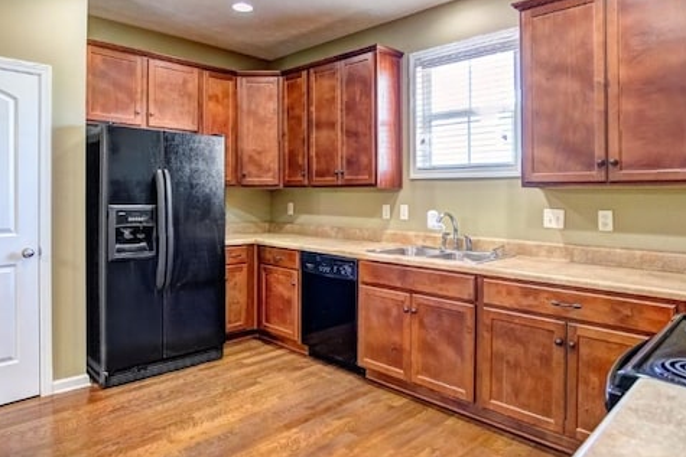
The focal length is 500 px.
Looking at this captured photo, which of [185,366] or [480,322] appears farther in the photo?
[185,366]

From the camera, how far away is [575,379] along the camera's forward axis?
7.91 ft

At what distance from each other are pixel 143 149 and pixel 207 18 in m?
1.29

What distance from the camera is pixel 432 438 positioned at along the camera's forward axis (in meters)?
2.66

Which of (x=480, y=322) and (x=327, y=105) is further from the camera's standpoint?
(x=327, y=105)

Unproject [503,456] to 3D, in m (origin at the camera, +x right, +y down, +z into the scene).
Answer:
(0.77, 1.10, 2.50)

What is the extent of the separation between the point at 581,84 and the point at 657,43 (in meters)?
0.37

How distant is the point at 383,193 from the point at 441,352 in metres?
1.52

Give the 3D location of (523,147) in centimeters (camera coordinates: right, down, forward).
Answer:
(102, -46, 282)

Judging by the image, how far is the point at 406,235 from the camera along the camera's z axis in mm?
3880

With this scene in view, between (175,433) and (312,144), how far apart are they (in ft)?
8.08

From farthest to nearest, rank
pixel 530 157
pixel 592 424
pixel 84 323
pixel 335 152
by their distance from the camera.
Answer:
pixel 335 152
pixel 84 323
pixel 530 157
pixel 592 424

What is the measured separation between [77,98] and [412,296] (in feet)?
8.18

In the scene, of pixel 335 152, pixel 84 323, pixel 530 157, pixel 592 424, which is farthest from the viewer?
pixel 335 152

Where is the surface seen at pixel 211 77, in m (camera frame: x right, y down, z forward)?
(-1.16, -1.34, 4.32)

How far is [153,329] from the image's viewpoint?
3465 mm

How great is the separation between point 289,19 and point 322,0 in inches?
19.1

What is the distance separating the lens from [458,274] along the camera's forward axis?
283 centimetres

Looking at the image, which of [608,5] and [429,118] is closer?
[608,5]

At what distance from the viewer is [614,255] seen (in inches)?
111

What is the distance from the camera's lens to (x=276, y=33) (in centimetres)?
427

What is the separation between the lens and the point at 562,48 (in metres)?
2.64

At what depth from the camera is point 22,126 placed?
2.92 meters
